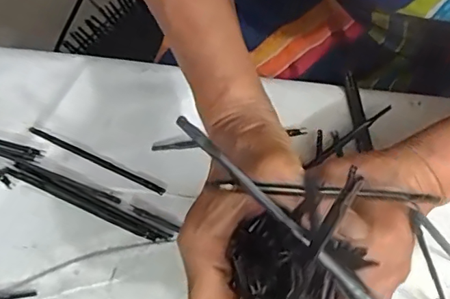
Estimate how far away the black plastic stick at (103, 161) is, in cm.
43.0
